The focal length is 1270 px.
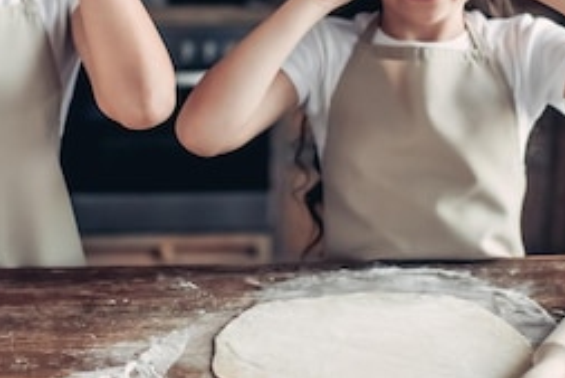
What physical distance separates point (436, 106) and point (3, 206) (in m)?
0.63

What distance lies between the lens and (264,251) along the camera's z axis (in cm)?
343

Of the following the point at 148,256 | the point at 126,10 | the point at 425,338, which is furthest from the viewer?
the point at 148,256

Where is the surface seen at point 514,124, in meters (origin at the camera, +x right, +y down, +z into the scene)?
(0.34, -0.09, 1.85)

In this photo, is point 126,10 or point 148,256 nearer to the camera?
point 126,10

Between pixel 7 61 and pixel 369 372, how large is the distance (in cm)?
76

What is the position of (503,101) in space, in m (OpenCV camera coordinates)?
(0.32, -0.13, 1.85)

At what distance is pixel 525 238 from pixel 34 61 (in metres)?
2.03

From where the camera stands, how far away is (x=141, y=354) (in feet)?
4.32

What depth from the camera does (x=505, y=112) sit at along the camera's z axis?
1851 mm

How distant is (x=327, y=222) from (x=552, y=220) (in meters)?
1.73

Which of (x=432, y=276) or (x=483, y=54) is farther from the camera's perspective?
(x=483, y=54)

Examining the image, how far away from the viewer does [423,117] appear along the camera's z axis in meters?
1.84

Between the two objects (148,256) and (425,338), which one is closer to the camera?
(425,338)

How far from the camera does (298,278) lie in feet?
5.05

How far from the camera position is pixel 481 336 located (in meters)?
1.36

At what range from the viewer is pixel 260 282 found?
1.52 m

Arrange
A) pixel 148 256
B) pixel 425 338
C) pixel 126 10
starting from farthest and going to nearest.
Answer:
pixel 148 256 → pixel 126 10 → pixel 425 338

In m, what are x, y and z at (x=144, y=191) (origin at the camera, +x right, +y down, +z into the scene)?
(-0.36, 0.01, 3.33)

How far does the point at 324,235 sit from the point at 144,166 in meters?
1.49

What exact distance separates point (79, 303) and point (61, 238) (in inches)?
14.7

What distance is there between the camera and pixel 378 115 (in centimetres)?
185

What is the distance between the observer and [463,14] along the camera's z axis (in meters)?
1.91
